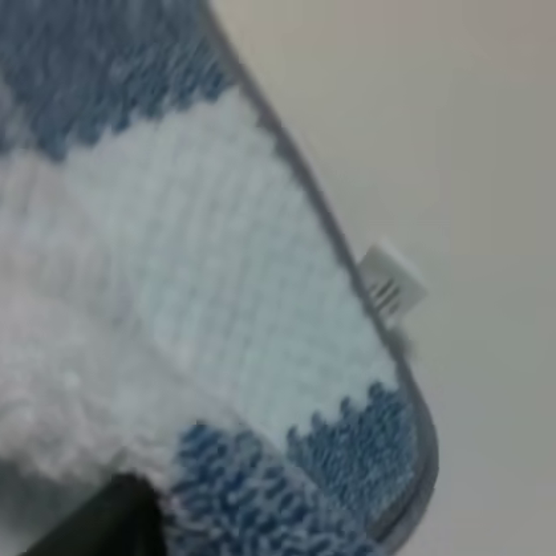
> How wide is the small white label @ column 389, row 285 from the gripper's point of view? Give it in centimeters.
2.0 centimeters
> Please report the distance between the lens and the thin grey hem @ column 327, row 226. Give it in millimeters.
217 millimeters
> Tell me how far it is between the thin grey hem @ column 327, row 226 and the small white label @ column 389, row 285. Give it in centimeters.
2.3 centimeters
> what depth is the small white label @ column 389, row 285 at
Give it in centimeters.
22.1 centimeters
